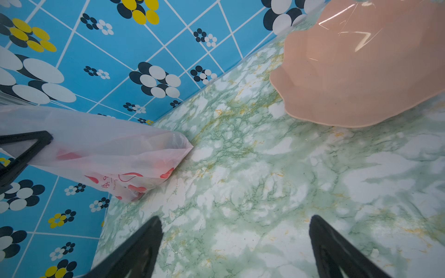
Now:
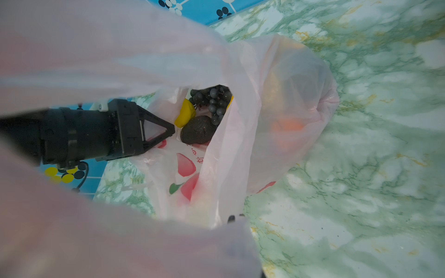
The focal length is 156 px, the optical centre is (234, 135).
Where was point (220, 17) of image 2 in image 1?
[173, 106]
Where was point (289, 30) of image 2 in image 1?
[211, 110]
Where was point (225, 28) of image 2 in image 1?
[176, 114]
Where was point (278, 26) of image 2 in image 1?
[206, 108]
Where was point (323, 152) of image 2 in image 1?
[238, 184]
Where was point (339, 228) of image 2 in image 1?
[252, 233]
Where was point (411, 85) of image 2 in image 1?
[270, 130]
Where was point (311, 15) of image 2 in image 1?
[221, 98]
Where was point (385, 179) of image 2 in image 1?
[268, 190]
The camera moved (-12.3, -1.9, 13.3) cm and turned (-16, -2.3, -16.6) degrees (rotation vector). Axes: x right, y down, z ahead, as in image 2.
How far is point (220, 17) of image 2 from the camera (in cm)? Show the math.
Same point in image 1: (173, 106)
Lens distortion: small, but non-square pixels can throw off triangulation
Estimated depth ≈ 50.2 cm
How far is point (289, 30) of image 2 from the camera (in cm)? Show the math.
Same point in image 1: (211, 110)
Lens distortion: small, but non-square pixels can throw off triangulation
Estimated depth ≈ 32.6 cm
